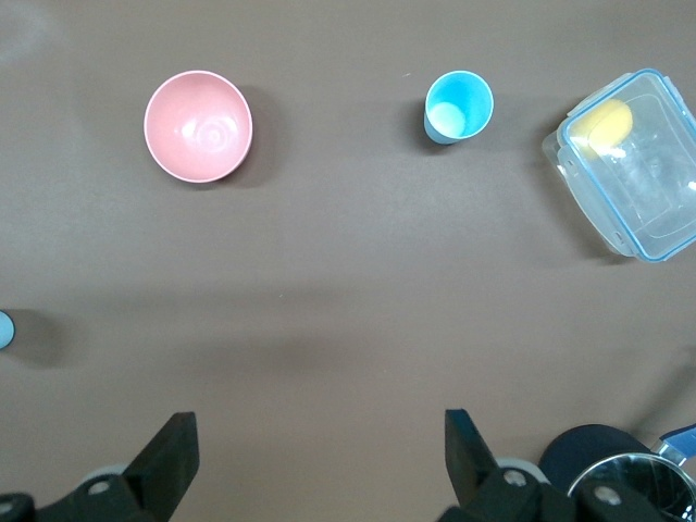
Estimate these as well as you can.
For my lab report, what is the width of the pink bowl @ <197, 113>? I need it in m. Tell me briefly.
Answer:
Somewhere near 0.133 m.
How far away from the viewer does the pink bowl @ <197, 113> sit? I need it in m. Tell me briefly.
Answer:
Roughly 0.549 m from the viewpoint.
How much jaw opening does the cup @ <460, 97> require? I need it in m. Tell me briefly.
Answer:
Maybe 0.084 m.
